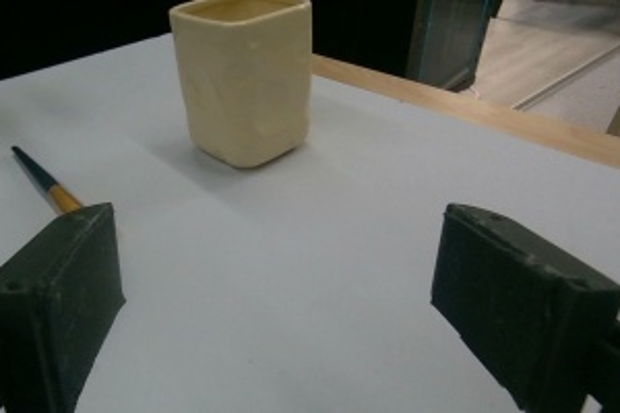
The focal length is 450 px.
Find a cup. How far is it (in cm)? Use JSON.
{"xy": [242, 38], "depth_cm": 28.7}
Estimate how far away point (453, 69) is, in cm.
185.7
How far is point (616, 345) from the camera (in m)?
0.07
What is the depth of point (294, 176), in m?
0.35
